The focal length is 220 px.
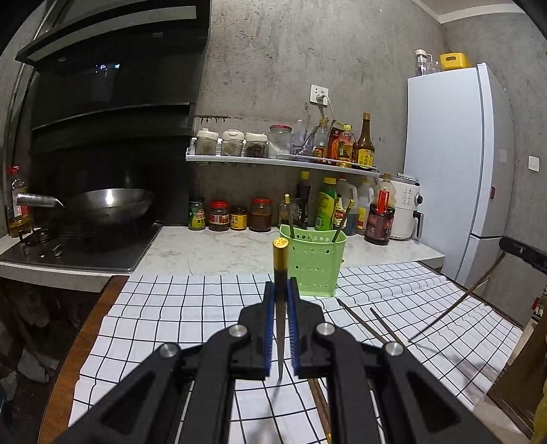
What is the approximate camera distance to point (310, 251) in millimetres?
437

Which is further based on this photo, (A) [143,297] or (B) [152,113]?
(B) [152,113]

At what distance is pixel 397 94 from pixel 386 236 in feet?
2.663

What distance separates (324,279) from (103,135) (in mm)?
938

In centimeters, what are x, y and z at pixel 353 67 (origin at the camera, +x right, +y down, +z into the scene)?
(38.6, -77.1, 84.8)

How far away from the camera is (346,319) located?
1.236ft

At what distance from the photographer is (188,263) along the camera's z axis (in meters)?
0.562

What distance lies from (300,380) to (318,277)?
0.240 metres

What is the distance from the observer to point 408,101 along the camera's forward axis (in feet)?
3.139

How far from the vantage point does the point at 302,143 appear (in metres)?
0.819

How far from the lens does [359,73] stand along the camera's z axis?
86.2 centimetres

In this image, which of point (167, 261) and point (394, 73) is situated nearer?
point (167, 261)

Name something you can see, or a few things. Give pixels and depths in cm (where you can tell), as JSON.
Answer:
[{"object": "green holder", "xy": [316, 267], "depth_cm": 44.6}, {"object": "checked cloth", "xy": [178, 316], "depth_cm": 33.8}, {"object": "chopstick", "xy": [279, 265]}, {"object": "wok", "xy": [106, 204]}]

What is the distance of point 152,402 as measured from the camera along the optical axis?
0.040 m

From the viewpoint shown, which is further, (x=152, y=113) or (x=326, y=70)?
(x=326, y=70)

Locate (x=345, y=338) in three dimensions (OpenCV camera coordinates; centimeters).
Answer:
(2.7, 4.3, 7.1)

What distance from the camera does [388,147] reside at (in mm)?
1012

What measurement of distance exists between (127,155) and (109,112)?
0.683 feet
